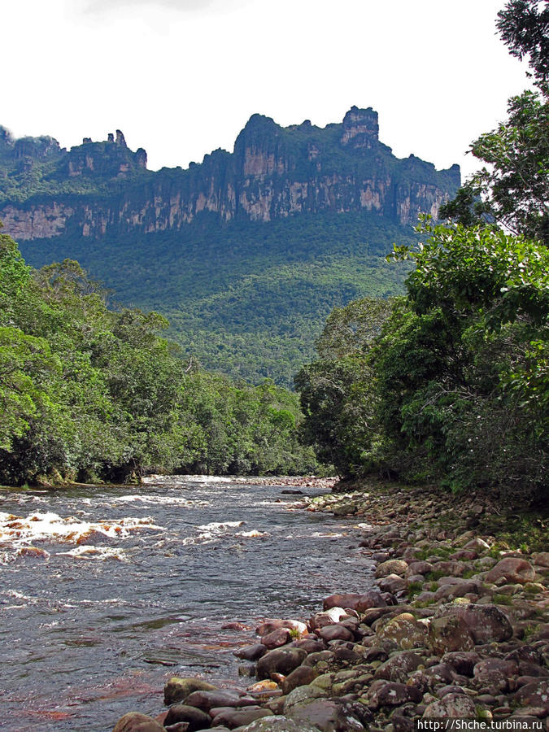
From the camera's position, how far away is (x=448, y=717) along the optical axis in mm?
3883

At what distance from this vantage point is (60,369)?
2627 centimetres

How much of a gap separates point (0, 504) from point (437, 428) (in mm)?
14205

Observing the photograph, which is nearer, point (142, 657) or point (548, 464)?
point (142, 657)

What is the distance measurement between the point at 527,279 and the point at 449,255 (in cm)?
109

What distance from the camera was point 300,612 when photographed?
761cm

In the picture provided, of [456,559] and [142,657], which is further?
[456,559]

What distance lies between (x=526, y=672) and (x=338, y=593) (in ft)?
14.3

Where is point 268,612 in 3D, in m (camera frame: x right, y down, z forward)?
(-0.08, 3.46, 7.65)

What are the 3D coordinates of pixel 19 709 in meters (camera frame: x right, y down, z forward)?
(-2.17, 2.93, 4.66)

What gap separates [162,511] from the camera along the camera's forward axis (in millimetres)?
19297

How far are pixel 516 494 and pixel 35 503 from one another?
600 inches

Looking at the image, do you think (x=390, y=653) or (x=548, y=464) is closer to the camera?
(x=390, y=653)

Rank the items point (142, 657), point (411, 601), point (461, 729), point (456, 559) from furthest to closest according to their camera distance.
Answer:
point (456, 559) > point (411, 601) > point (142, 657) > point (461, 729)

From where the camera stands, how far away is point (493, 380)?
1366cm

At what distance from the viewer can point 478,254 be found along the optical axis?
627 centimetres

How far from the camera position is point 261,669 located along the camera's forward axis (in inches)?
214

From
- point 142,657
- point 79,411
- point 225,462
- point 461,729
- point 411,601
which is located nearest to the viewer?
point 461,729

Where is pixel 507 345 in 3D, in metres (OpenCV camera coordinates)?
(4.34, -0.39, 10.19)

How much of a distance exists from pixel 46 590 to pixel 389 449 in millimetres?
19053

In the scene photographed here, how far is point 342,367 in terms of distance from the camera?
107 feet

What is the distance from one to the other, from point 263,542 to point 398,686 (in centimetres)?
935

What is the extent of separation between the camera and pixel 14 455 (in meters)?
24.4
